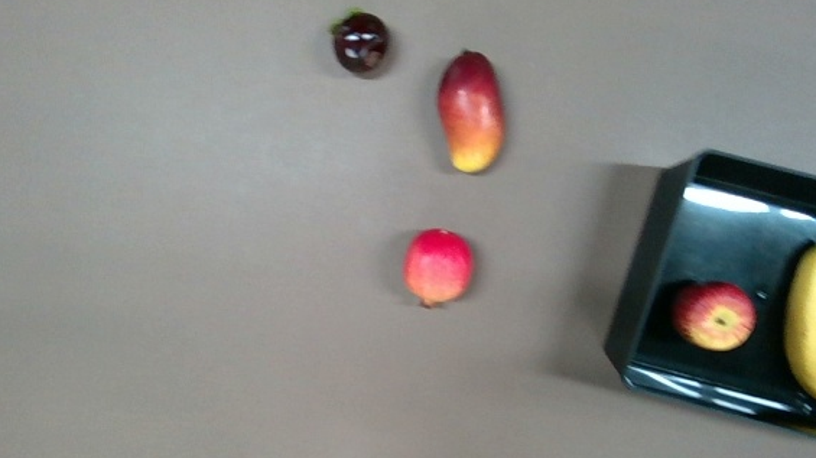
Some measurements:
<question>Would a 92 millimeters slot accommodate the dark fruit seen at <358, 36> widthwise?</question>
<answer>yes</answer>
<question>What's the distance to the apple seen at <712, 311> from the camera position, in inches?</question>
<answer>The camera is 22.5 inches from the apple seen at <712, 311>.</answer>
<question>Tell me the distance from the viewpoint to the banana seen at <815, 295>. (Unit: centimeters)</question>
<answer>The camera is 58.6 centimeters from the banana seen at <815, 295>.</answer>
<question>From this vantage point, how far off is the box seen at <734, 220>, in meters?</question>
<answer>0.619 meters from the camera.</answer>
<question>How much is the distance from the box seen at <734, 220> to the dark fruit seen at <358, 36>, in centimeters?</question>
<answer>I'd say 45.6 centimeters.</answer>
